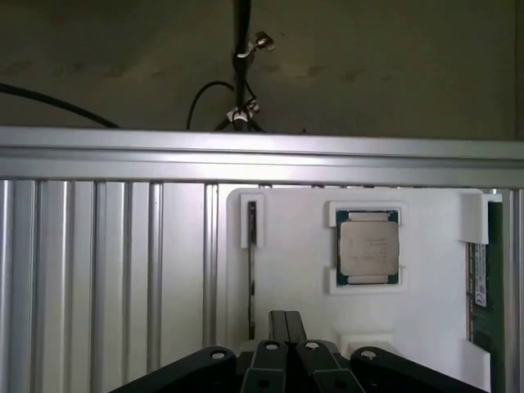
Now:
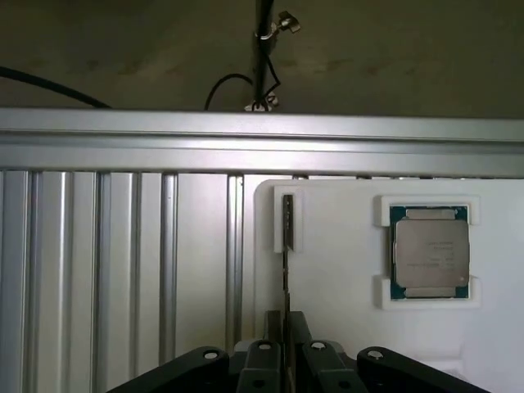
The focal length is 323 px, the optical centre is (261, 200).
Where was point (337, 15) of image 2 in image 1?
[318, 23]
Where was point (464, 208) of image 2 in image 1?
[396, 212]
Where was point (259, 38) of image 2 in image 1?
[237, 55]
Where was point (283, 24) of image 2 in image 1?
[260, 43]
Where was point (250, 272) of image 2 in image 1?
[223, 264]
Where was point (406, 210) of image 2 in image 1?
[349, 213]
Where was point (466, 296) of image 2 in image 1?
[396, 282]
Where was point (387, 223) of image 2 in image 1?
[334, 224]
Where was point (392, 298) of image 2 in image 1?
[338, 285]
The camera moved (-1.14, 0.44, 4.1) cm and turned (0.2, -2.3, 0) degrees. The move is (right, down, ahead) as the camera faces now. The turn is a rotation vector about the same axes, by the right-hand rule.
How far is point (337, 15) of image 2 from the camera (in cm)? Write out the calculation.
Match in image 1: (318, 23)
Lens distortion: small
Corrected for the turn = (318, 23) rotated by (-0.2, 2.3, 0) degrees = (331, 23)
Shift in y = 23 − 15 = 8 px, too small to triangulate
Depth ≈ 110.2 cm
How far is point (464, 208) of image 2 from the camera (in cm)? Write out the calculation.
Match in image 1: (396, 212)
Lens distortion: small
Corrected for the turn = (396, 212) rotated by (-0.2, 2.3, 0) degrees = (412, 213)
Shift in x = 412 − 464 = -52 px
Pixels from centre = 412 − 261 = 151 px
Depth = (focal length × move right − pixels from centre × move ahead) / shift = (323 × (-1.14) − 151 × 4.1) / (-52) = (-368.22 − 619.1) / (-52) = -987.32 / (-52) = 19.0 cm
